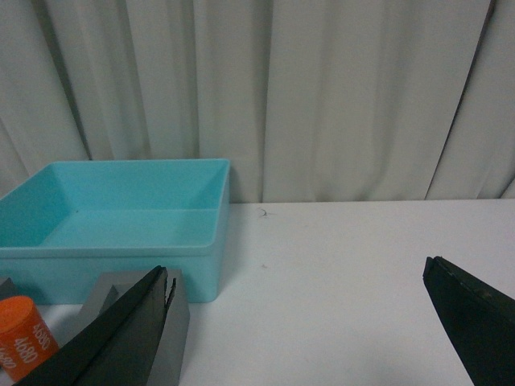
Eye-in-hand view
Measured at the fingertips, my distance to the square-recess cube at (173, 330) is 25.7 centimetres.
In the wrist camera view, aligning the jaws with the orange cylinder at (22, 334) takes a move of 23.1 centimetres to the left and 19.4 centimetres down.
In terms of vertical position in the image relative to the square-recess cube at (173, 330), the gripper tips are further up.
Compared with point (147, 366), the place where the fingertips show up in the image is higher.
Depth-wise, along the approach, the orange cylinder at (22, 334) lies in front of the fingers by 11.9 centimetres.
